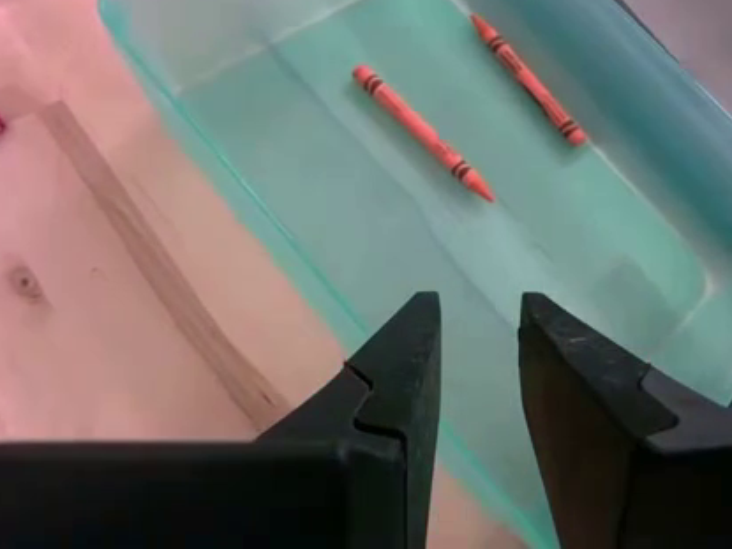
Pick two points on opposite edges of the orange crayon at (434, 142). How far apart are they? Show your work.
Actual size ≈ 9.2 cm
Opposite edges: (355, 67), (493, 199)
Size in pixels = √((493 − 355)² + (199 − 67)²) = 191 px
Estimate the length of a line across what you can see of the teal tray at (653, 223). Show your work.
Actual size ≈ 19.2 cm
Opposite edges: (302, 291), (623, 13)
Size in pixels = √((623 − 302)² + (291 − 13)²) = 425 px
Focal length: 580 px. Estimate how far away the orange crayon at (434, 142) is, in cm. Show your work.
Distance from the camera = focal length × actual size / size in pixels = 580 × 9.2 / 191 = 27.9 cm
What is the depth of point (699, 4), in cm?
170.4
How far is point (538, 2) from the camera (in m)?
0.304
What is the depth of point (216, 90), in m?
0.264
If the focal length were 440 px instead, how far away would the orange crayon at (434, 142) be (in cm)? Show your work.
Distance from the camera = focal length × actual size / size in pixels = 440 × 9.2 / 191 = 21.2 cm
